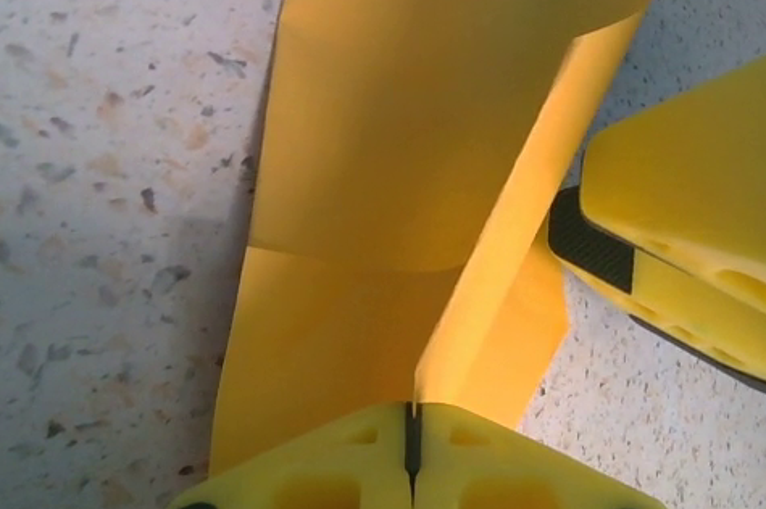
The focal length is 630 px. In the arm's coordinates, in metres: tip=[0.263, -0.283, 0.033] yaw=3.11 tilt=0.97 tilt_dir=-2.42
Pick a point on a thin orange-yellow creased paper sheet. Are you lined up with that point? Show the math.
Thin orange-yellow creased paper sheet: pixel (450, 45)
Where the gripper would land if lowered vertically: (333, 418)
Error right in the image: about 0.029 m
Error up in the image: about 0.073 m
Image right, in the arm's axes = (cos(yaw), sin(yaw)) = (cos(3.11), sin(3.11)) = (-1.000, 0.032)
Image up, in the arm's axes = (-sin(yaw), cos(yaw)) = (-0.032, -1.000)
Move = error right * image right + error up * image up = 0.029 * (-1.000, 0.032) + 0.073 * (-0.032, -1.000) = (-0.031, -0.072) m
New position = tip + move = (0.263, -0.283) + (-0.031, -0.072) = (0.232, -0.355) m
Distance to move = sqrt((-0.031)^2 + (-0.072)^2) = 0.078 m
Lined up (within 0.02 m)? 0.078 >= 0.02, so no
